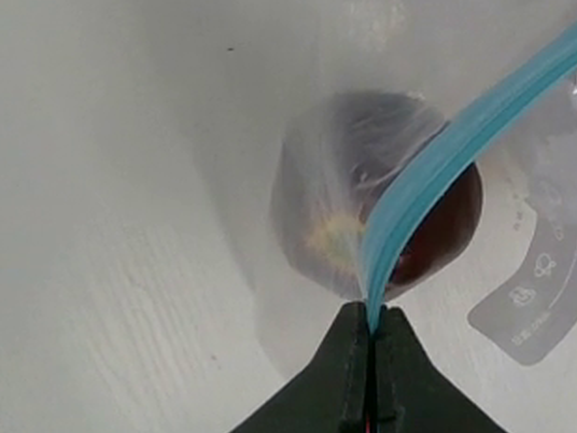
Is the point at (x=329, y=398) more remote from the camera than the point at (x=84, y=116)?
[A] No [B] Yes
[A] No

Give the depth of the point at (x=443, y=107) relative to the camera.
[A] 27.1 inches [B] 58.1 inches [C] 124.5 inches [D] 12.7 inches
[D] 12.7 inches

how far is the point at (x=84, y=116) from the point at (x=329, y=398) in real life
[A] 10.8 inches [B] 4.1 inches [C] 6.7 inches
[A] 10.8 inches

If you stretched a string from the point at (x=443, y=107) straight to the point at (x=232, y=377), how long would it be?
[A] 12.6 inches [B] 6.4 inches
[B] 6.4 inches

The point at (x=187, y=148) from the point at (x=45, y=71), distance?
[A] 1.6 inches [B] 2.7 inches
[B] 2.7 inches

